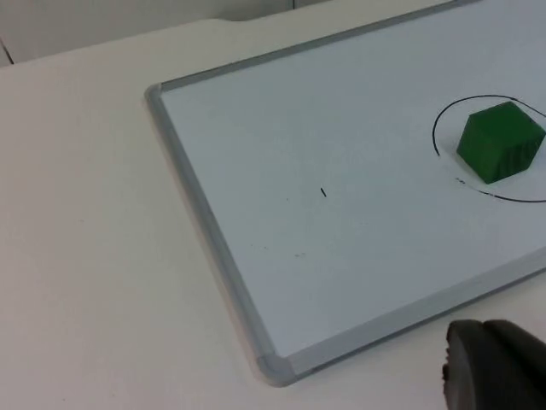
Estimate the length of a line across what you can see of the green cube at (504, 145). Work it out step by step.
True size ≈ 7.6 cm
Edge pixels: (472, 113), (527, 168)
Size in the image = √((527 - 472)² + (168 - 113)²) = 78 px
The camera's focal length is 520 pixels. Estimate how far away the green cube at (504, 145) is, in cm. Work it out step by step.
Depth = focal length · true size / size in the image = 520 · 7.6 / 78 = 50.7 cm
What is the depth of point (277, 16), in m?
0.716
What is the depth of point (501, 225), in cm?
47.0
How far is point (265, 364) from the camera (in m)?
0.393
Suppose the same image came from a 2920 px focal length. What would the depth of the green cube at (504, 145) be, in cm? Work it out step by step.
Depth = focal length · true size / size in the image = 2920 · 7.6 / 78 = 284.5 cm
